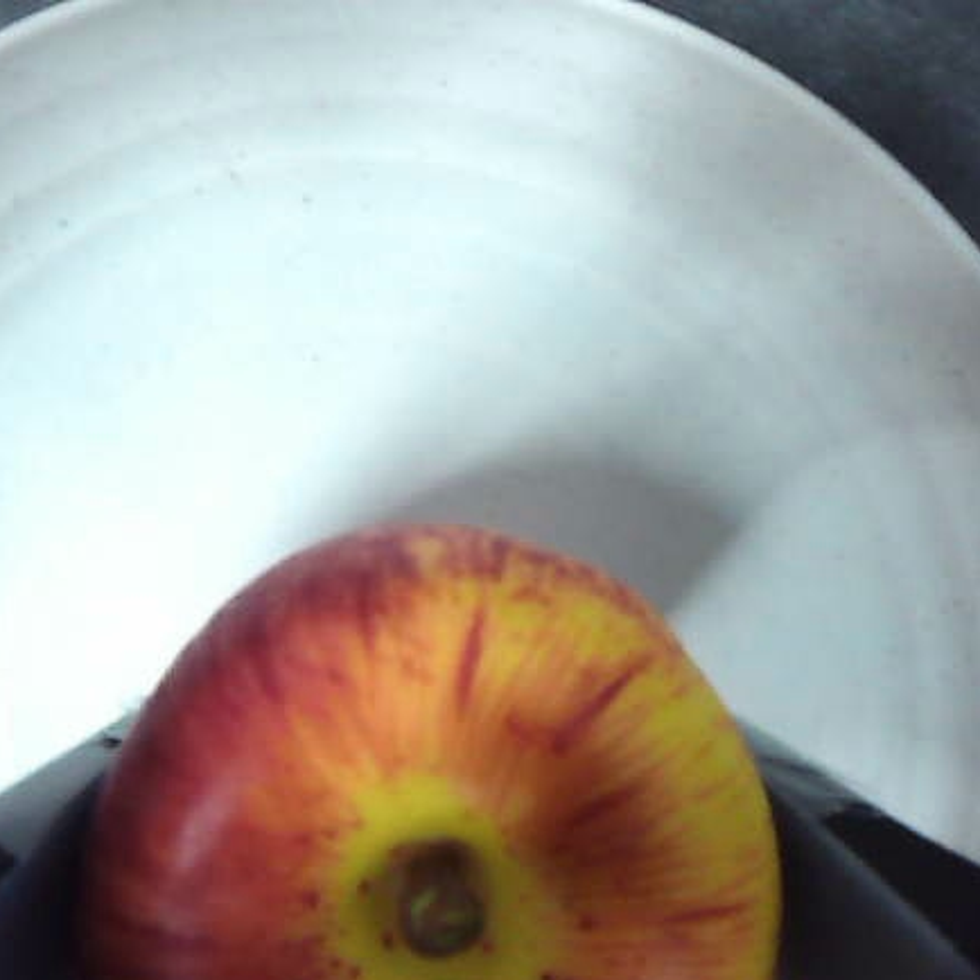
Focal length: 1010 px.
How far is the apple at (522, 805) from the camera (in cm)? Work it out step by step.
Physical size: about 6.0 cm
Edge pixels: (98, 805), (766, 805)
Size in pixels = 766 - 98 = 668 px
Distance from the camera = focal length * physical size / size in pixels = 1010 * 6.0 / 668 = 9.1 cm
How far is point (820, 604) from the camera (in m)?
0.142
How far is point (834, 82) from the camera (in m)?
0.142
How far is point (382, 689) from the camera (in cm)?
8.3
